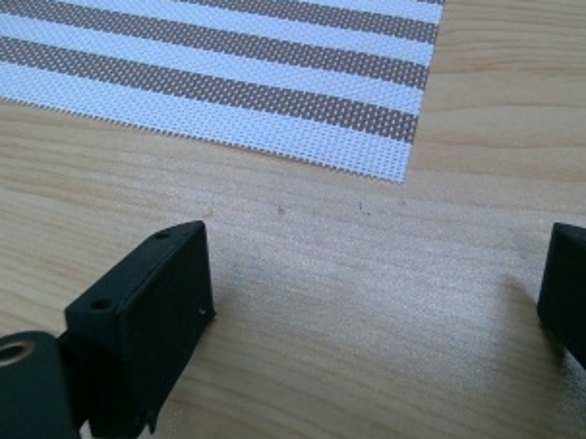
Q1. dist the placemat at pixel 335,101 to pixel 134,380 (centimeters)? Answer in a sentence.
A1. They're about 9.9 centimeters apart.

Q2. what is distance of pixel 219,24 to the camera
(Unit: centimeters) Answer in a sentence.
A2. The depth is 15.6 centimeters.

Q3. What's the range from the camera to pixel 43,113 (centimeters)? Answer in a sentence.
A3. That's 14.2 centimeters.

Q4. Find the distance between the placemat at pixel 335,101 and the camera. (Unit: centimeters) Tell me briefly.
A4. 13.3 centimeters, roughly.

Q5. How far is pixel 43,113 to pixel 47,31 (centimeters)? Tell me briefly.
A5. Approximately 4.1 centimeters.

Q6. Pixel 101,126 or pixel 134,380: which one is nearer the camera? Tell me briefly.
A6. Pixel 134,380, it seems.

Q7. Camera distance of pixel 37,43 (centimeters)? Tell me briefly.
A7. Maybe 15.9 centimeters.

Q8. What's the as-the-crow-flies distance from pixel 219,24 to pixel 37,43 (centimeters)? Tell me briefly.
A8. About 6.4 centimeters, straight-line.

